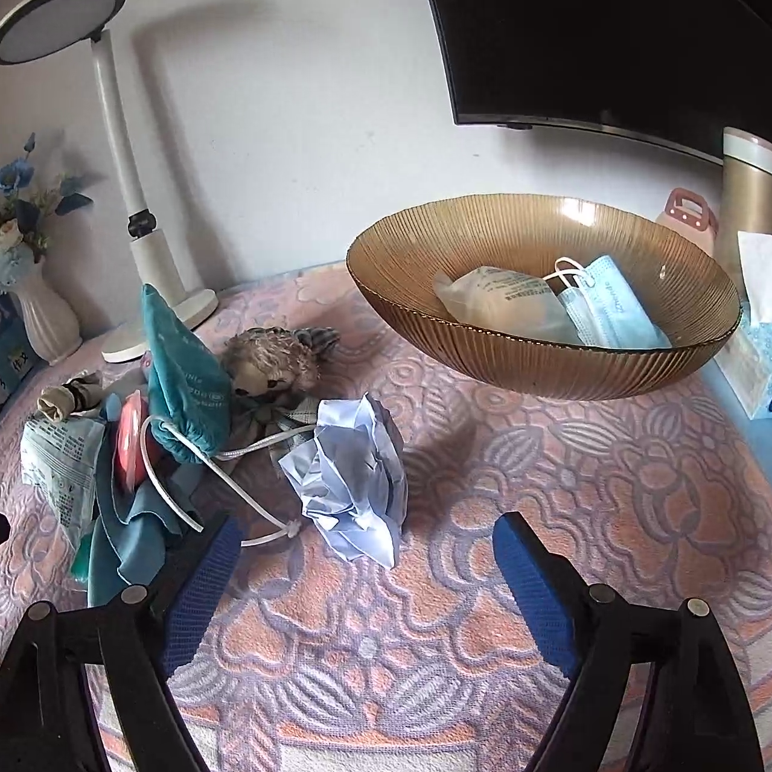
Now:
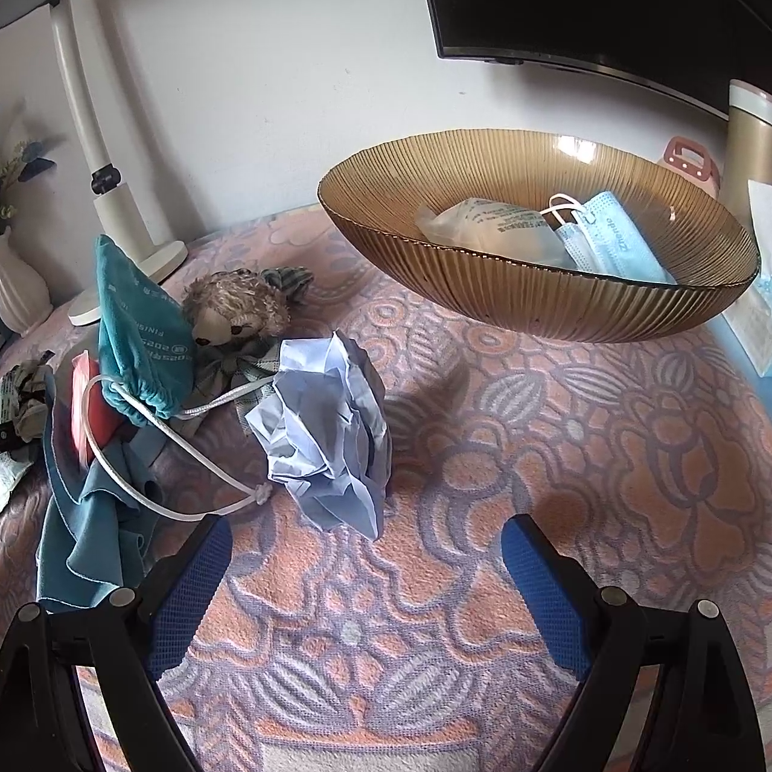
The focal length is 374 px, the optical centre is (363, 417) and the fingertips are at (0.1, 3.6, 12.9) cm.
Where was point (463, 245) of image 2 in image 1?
[474, 316]
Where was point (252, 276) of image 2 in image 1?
[287, 335]
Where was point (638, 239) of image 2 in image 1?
[633, 300]
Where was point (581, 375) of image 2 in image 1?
[576, 429]
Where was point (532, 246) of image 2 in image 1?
[536, 313]
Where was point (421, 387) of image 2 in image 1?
[434, 440]
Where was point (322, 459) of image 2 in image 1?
[350, 500]
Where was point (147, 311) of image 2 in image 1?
[186, 359]
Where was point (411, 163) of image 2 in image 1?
[429, 229]
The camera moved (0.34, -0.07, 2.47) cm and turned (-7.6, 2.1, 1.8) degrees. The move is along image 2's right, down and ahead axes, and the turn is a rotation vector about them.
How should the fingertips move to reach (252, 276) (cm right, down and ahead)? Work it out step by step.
In image 1: (287, 335)
Lens distortion: too large to triangulate
Estimated depth ≈ 17.2 cm
Right of the camera ≈ -5.6 cm
Down from the camera ≈ -7.1 cm
Offset = (right, down, depth) − fingertips = (-5.6, -7.1, 17.2) − (0.1, 3.6, 12.9) = (-5.7, -10.7, 4.3) cm
Would the fingertips close on that exact spot? no
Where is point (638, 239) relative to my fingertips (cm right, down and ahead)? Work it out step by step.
In image 1: (633, 300)
Lens distortion: too large to triangulate
Estimated depth ≈ 15.3 cm
Right of the camera ≈ 15.8 cm
Down from the camera ≈ -10.2 cm
Offset = (right, down, depth) − fingertips = (15.8, -10.2, 15.3) − (0.1, 3.6, 12.9) = (15.7, -13.8, 2.4) cm
Would the fingertips close on that exact spot? no
